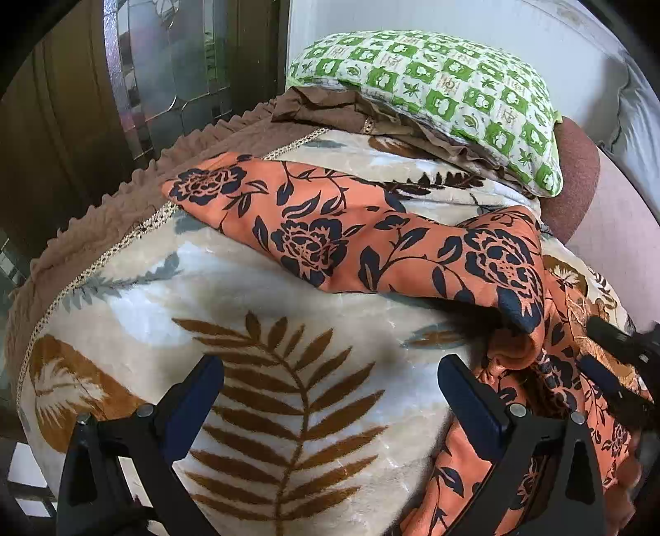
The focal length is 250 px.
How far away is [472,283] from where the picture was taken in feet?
0.39

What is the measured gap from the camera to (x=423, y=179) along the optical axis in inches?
10.68

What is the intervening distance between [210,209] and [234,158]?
0.09 metres

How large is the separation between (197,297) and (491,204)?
34.9 cm

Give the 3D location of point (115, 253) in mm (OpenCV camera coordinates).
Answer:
(-208, -29, 180)

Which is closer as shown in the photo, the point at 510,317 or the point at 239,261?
the point at 510,317

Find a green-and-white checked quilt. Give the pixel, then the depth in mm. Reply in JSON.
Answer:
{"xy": [446, 90], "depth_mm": 258}

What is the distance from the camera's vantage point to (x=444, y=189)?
0.26 metres

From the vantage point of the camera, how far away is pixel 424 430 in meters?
0.14

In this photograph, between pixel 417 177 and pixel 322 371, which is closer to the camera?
pixel 322 371

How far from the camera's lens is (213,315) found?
0.559 ft

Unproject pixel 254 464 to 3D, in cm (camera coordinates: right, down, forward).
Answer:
(-4.4, 10.7, 11.8)

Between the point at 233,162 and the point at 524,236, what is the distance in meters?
0.29

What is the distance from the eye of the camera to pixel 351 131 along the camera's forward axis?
0.32 m

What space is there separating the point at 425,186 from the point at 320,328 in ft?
0.64

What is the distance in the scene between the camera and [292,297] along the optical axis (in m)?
0.19

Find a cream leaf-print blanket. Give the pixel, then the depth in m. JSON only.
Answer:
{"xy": [264, 371], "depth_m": 0.154}

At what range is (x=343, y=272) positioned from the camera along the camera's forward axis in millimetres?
167

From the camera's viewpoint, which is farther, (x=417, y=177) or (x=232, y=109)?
(x=232, y=109)
